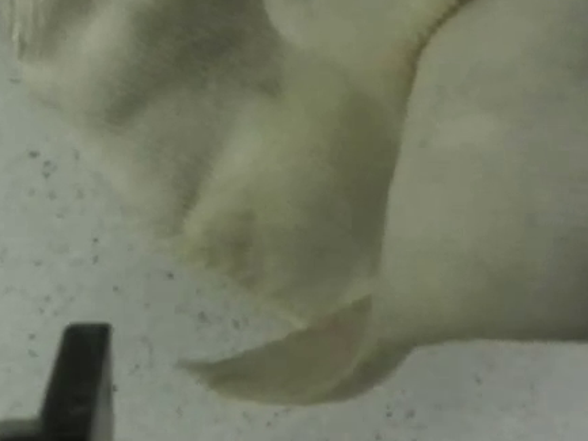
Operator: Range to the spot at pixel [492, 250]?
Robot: Looks like 19.2cm.
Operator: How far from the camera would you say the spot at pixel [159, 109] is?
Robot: The spot at pixel [159, 109] sits about 23.1cm away.
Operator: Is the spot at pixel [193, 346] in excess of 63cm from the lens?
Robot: No.
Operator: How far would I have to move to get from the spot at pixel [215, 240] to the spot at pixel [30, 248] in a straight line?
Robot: They're about 4.6cm apart.
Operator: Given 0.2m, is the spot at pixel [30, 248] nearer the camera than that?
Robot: No.
